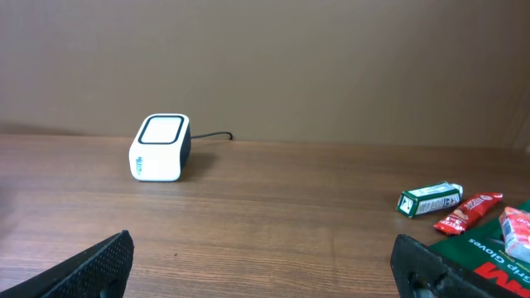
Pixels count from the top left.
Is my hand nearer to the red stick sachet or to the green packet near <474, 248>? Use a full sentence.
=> Out of the red stick sachet and the green packet near <474, 248>, the TCP is closer to the green packet.
